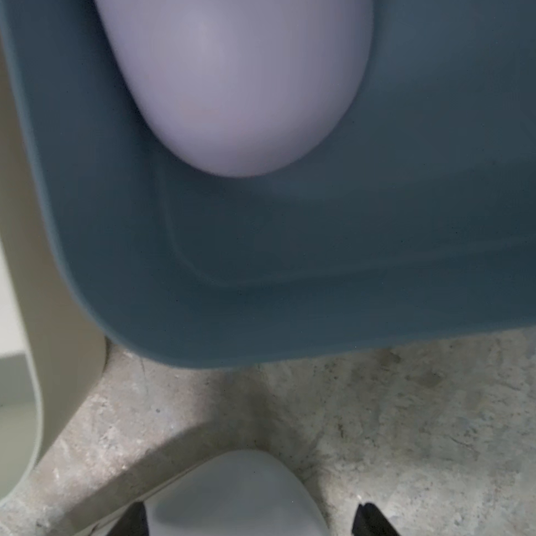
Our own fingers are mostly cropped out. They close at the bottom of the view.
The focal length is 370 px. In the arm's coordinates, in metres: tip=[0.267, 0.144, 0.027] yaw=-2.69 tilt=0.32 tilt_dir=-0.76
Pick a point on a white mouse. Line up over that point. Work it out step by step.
White mouse: at (242, 63)
Spot straight below the gripper: (248, 505)
Offset right in the image ≈ -0.001 m
Offset up in the image ≈ 0.102 m
Image right, in the arm's axes = (cos(yaw), sin(yaw)) = (cos(-2.69), sin(-2.69)) = (-0.900, -0.436)
Image up, in the arm's axes = (-sin(yaw), cos(yaw)) = (0.436, -0.900)
Move = offset right × image right + offset up × image up = -0.001 × (-0.900, -0.436) + 0.102 × (0.436, -0.900) = (0.045, -0.091) m
Goal = tip + move = (0.267, 0.144) + (0.045, -0.091) = (0.312, 0.053) m
Distance to move = √(0.045² + (-0.091)²) = 0.102 m
Lined up to begin with (within 0.02 m)? 0.102 ≥ 0.02, so no
